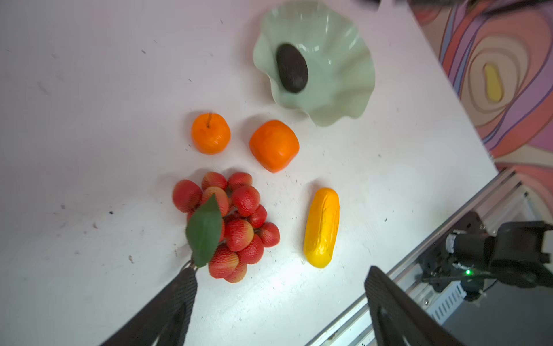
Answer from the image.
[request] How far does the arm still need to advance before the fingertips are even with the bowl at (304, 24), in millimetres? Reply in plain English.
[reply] Approx. 386 mm.
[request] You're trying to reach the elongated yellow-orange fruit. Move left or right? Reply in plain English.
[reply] Going by the photo, right.
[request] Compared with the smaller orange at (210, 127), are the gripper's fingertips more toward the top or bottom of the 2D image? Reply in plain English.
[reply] The gripper's fingertips are nearer the bottom of the 2D image than the smaller orange at (210, 127).
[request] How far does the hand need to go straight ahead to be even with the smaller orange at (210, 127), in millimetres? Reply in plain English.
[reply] Roughly 222 mm ahead of the tips.
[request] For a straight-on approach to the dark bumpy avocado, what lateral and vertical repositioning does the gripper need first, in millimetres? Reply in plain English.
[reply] Roughly 26 mm to the right and 94 mm up.
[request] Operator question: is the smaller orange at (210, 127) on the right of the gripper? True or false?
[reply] False
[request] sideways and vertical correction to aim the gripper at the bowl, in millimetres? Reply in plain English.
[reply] Approximately 55 mm to the right and 155 mm up.
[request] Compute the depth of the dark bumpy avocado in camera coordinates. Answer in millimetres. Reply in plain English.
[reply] It's 339 mm away.
